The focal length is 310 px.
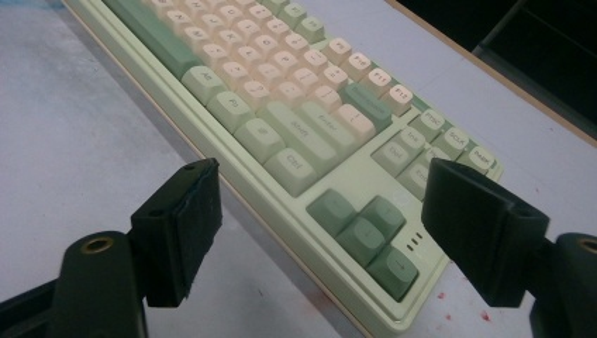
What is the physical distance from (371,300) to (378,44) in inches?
11.38

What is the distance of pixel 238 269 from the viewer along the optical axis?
13.9 centimetres

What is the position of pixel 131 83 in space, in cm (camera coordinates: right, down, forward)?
(-10.1, -5.2, 18.5)

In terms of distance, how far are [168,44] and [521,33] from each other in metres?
1.61

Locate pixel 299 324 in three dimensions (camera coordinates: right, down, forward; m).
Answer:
(0.001, 0.068, 0.133)

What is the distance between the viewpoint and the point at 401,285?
12.9cm

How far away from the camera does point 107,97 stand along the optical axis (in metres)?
0.17

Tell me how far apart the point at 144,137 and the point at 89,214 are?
1.99 inches

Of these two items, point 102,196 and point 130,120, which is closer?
point 102,196

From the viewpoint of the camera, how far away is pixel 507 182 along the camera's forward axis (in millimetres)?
256

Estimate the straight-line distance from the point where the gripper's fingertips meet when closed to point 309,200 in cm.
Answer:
3.8

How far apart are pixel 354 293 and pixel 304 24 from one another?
187 millimetres

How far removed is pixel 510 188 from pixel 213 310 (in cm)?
24.8

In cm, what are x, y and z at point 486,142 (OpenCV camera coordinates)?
(17.6, -2.4, 28.4)

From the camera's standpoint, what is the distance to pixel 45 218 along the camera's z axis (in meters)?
0.13

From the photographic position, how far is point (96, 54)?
0.19 m

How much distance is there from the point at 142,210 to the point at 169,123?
0.12 metres

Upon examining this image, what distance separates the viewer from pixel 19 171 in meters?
0.13

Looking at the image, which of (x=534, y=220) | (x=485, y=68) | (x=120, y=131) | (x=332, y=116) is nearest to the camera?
(x=534, y=220)

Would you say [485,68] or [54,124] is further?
[485,68]

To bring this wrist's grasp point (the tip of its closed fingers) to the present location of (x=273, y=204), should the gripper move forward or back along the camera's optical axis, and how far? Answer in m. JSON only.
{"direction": "forward", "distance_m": 0.031}

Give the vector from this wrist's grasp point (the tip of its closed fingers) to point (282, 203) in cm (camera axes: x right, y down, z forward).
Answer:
(-1.6, 1.0, 3.2)

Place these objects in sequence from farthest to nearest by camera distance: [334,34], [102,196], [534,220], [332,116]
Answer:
[334,34] → [332,116] → [102,196] → [534,220]

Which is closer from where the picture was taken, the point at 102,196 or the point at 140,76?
the point at 102,196

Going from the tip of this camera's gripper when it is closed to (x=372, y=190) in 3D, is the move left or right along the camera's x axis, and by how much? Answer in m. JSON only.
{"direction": "right", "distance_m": 0.031}

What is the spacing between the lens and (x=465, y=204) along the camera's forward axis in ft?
0.27

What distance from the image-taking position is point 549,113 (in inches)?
16.54
